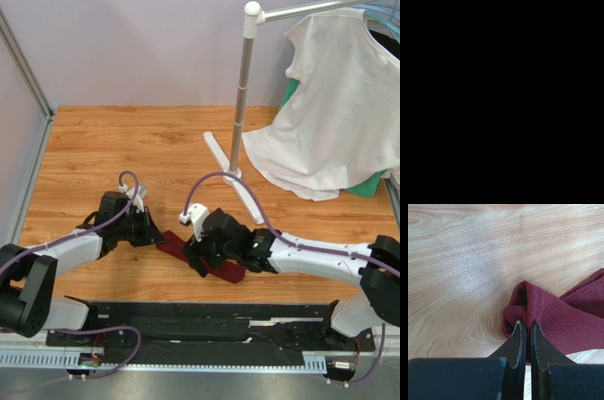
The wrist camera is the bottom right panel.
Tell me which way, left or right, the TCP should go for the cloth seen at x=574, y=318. right
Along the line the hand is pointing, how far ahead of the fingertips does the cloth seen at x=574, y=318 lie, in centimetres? 2.1 centimetres
